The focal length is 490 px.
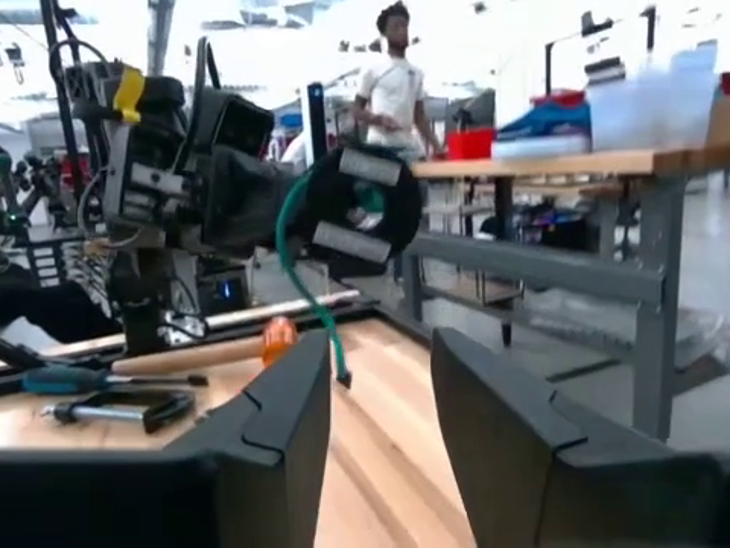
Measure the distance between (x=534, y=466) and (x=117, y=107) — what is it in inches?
15.00

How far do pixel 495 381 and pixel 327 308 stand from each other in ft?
2.609

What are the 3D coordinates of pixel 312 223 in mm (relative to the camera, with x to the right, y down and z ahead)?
(-32, -30, 291)

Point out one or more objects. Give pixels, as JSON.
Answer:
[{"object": "cord", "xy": [330, 326]}, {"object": "reel", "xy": [364, 206]}]

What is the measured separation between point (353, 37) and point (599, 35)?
270.7 centimetres

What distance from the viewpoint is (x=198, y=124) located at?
13.35 inches

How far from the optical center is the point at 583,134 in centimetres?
135.8

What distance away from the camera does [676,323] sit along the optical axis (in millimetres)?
1305

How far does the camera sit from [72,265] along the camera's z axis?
7.560 ft

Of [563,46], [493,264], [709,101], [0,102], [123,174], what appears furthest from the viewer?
[0,102]

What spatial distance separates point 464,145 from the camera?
1781mm

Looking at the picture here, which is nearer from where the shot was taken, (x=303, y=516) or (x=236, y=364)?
(x=303, y=516)

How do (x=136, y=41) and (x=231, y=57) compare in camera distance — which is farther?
(x=231, y=57)

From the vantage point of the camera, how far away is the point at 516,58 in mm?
4345

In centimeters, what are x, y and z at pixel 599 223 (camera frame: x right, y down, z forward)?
(159.6, -35.0, 346.7)

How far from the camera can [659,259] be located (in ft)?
4.117

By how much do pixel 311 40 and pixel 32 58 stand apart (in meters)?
2.858

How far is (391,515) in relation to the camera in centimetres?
37.4
